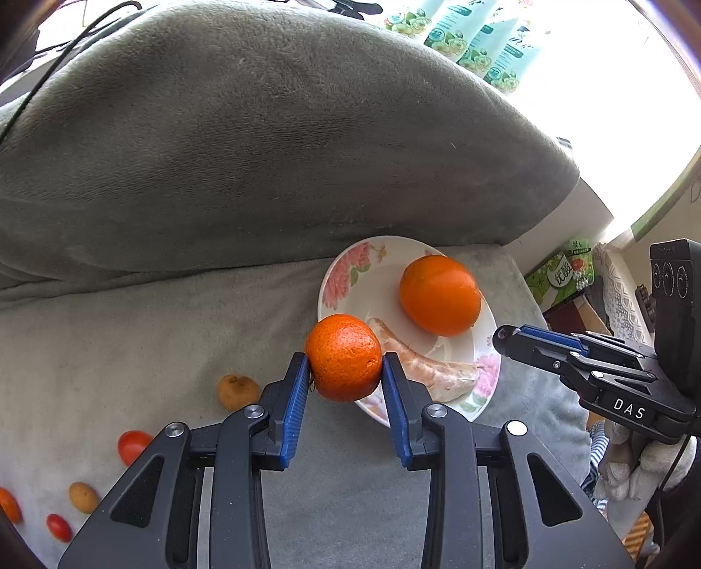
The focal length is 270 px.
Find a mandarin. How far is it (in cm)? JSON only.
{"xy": [344, 356], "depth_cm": 10.7}
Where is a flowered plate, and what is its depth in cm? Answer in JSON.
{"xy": [340, 273], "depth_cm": 21.4}
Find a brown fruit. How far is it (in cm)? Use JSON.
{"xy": [237, 391], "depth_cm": 14.9}
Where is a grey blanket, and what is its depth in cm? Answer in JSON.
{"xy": [153, 341], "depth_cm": 16.1}
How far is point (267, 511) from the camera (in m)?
0.131
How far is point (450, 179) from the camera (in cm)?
20.7
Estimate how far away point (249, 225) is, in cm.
17.7
